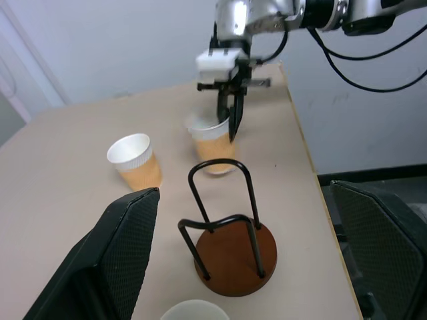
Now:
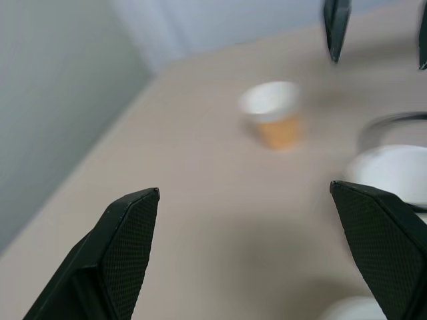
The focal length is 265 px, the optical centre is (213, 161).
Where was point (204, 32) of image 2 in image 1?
[80, 85]
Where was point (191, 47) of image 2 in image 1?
[66, 98]
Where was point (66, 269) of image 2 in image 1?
on the gripper
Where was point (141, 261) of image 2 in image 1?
on the gripper
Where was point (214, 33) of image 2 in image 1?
[90, 86]
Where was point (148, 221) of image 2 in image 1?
on the gripper
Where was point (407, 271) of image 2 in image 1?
on the gripper
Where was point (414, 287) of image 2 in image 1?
on the gripper
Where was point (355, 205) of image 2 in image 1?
on the gripper
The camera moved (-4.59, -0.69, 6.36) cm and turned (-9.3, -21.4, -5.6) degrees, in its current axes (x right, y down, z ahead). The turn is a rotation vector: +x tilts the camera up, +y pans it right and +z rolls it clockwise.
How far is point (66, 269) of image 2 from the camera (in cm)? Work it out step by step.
Same point in image 1: it moves with the camera, so can't triangulate
Estimated depth ~ 5.9 cm
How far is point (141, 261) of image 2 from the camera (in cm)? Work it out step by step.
Same point in image 1: it moves with the camera, so can't triangulate
Estimated depth ~ 8.0 cm
